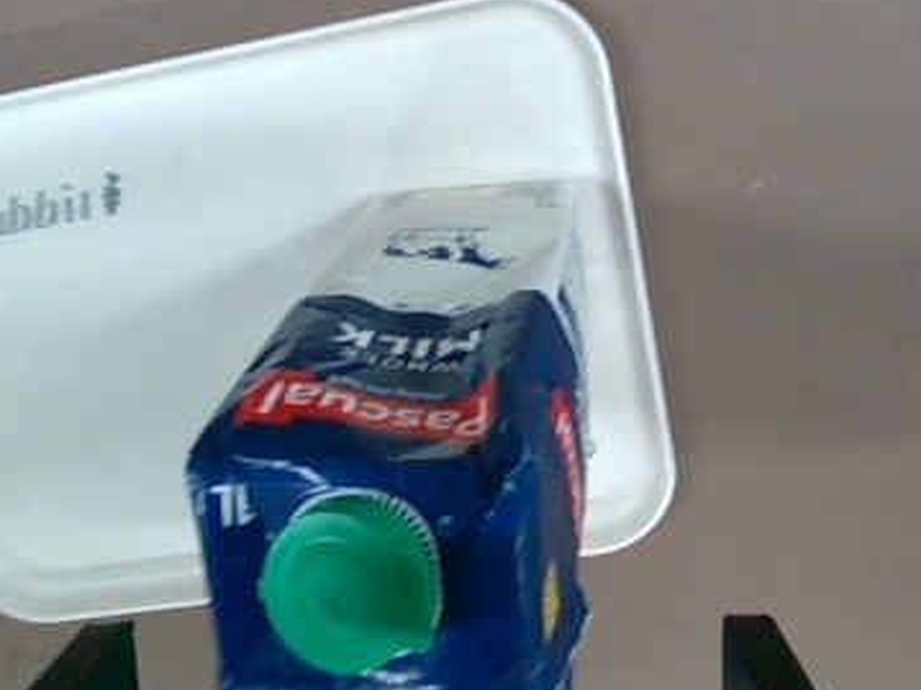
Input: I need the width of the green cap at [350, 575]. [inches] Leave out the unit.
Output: 1.3
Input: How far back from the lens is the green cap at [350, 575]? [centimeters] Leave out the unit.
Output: 17.9
